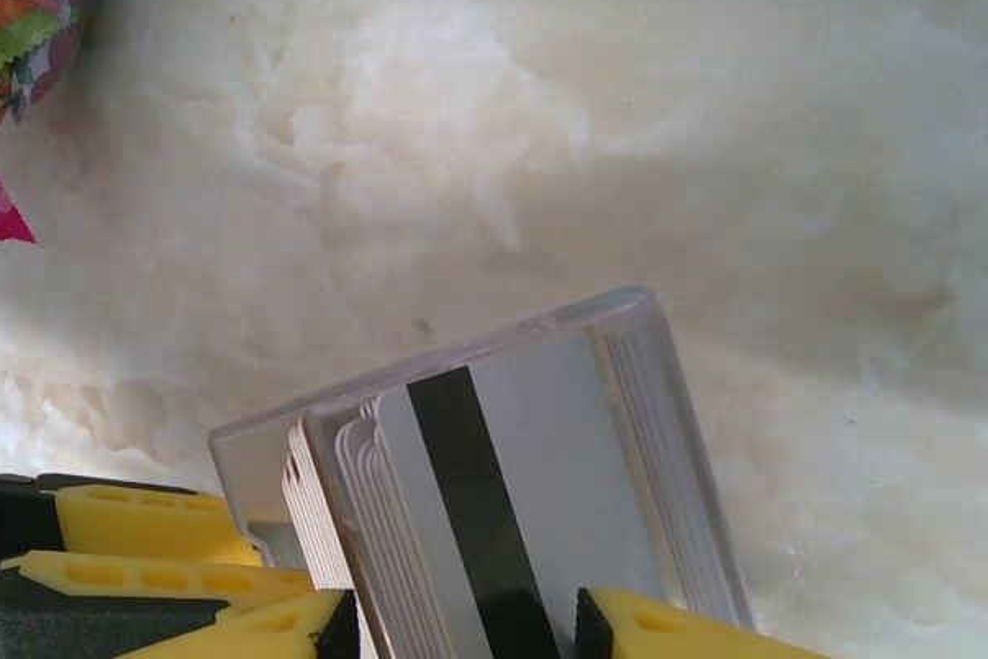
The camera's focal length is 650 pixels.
Input: From where the fingers are now, what move reaches the credit cards at <513, 453>? Give all three directions. [centimeters] Reply in plain English.
Output: 1 cm right, 2 cm up and 2 cm forward, relative to the hand.
